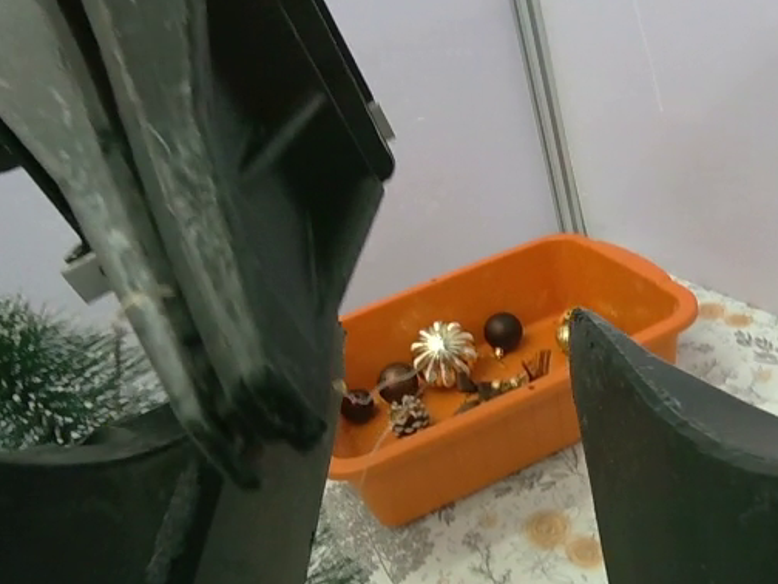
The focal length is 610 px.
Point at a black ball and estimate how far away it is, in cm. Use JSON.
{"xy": [504, 329], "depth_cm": 72.5}
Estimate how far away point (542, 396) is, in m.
0.500
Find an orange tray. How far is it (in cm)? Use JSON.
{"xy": [408, 476], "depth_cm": 50.1}
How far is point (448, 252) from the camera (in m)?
0.921
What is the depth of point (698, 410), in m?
0.083
